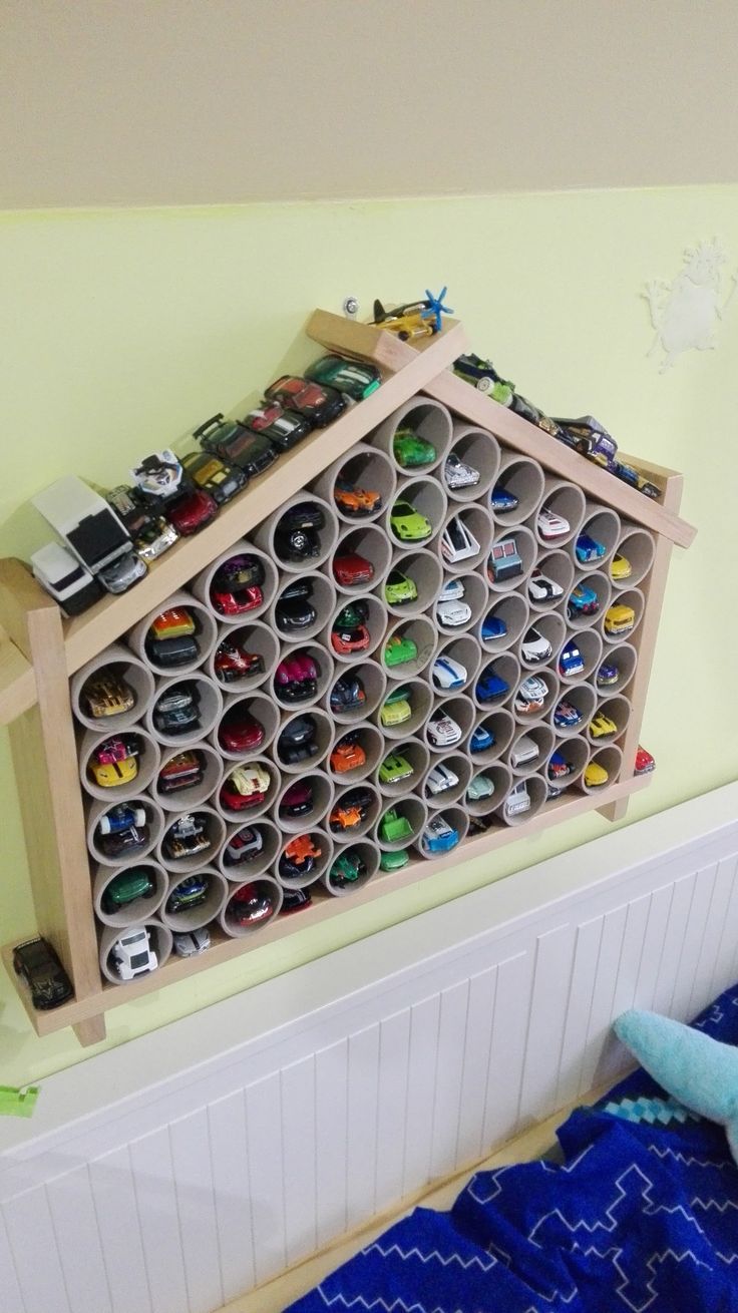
the toy car at [308, 399] depth ... 0.945 metres
lens-to-white cherub wall ornament at [690, 304] distance ... 1.246 metres
distance from camera to the point at [236, 367] ... 1.013 metres
